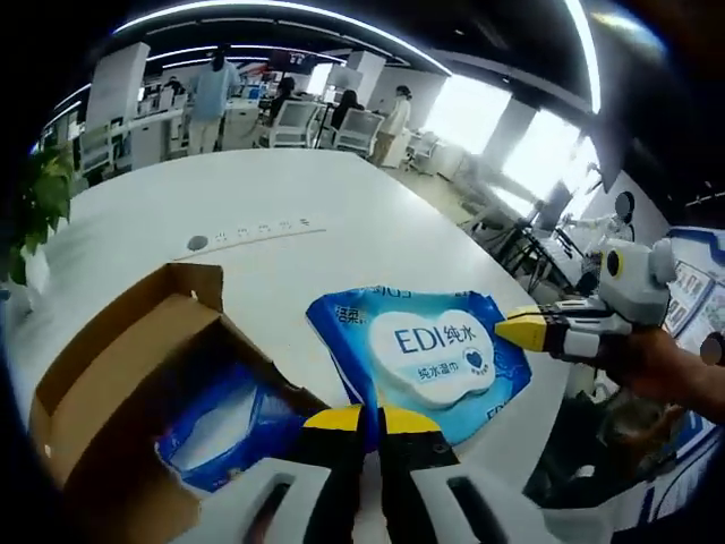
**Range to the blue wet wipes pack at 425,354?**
roughly 13.8 centimeters

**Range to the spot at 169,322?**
roughly 16.4 centimeters

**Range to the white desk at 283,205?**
roughly 47.0 centimeters

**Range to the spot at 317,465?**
roughly 6.2 centimeters

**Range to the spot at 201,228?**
roughly 34.2 centimeters

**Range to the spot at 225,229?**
roughly 36.2 centimeters

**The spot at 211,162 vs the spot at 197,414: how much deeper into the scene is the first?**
roughly 40.3 centimeters

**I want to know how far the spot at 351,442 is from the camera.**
roughly 7.5 centimeters

